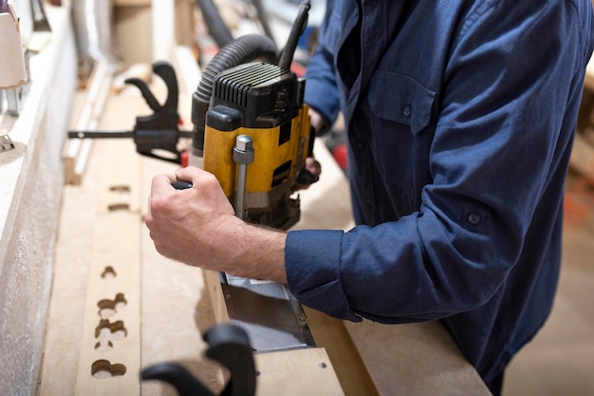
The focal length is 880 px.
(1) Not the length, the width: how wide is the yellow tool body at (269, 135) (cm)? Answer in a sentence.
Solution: For the yellow tool body at (269, 135), the width is 15.1 cm.
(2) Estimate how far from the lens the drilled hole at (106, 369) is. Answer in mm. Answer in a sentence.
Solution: The drilled hole at (106, 369) appears at a camera distance of 1303 mm.
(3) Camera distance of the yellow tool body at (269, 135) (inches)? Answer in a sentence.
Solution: The yellow tool body at (269, 135) appears at a camera distance of 49.6 in.
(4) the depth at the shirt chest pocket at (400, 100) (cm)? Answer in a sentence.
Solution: The z-distance from the camera to the shirt chest pocket at (400, 100) is 130.2 cm.
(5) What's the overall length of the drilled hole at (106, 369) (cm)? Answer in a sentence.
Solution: The longest side of the drilled hole at (106, 369) is approximately 5.0 cm.
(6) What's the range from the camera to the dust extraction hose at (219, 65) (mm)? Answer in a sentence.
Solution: The dust extraction hose at (219, 65) has a depth from the camera of 1321 mm.
